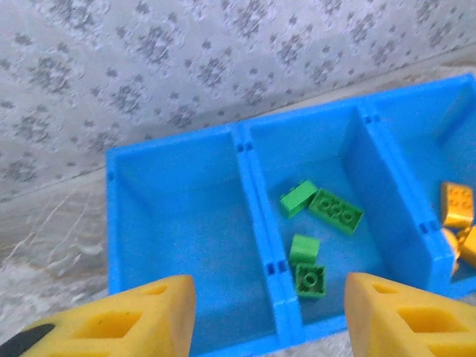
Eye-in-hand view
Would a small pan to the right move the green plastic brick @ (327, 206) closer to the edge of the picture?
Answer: No
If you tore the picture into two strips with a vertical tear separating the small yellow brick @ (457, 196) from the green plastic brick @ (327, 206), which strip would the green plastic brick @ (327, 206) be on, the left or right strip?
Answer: Left
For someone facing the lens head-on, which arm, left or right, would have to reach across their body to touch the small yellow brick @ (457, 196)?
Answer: Right
